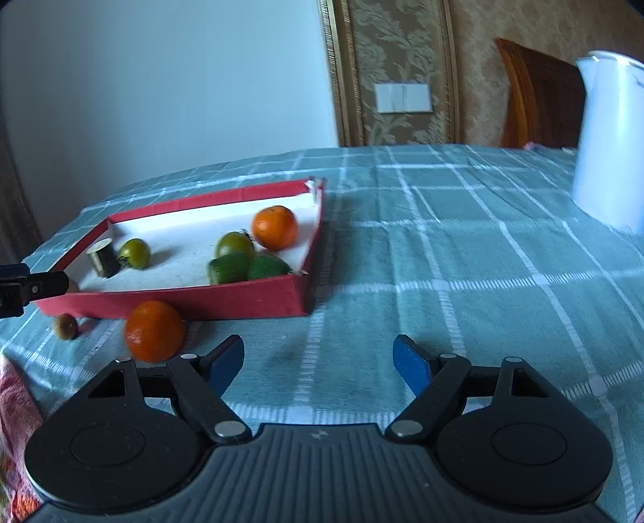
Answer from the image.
Q: In this image, is the point at (x=360, y=271) over 20 cm away from the camera?
A: yes
Q: Tell me the distance from the viewpoint to the point at (x=91, y=115). Give it in centimeters.
A: Approximately 69.5 cm.
Q: Which one is more distant from the lens: the point at (x=302, y=65) or the point at (x=219, y=254)?
A: I think the point at (x=302, y=65).
Q: Please compute the straight-line distance between the point at (x=209, y=241) and the point at (x=302, y=65). Give it in centimeters.
A: 72.4 cm
Q: how far away is the point at (x=209, y=241) from the camera in this shot
Give it in centimeters.
A: About 31.5 cm from the camera.
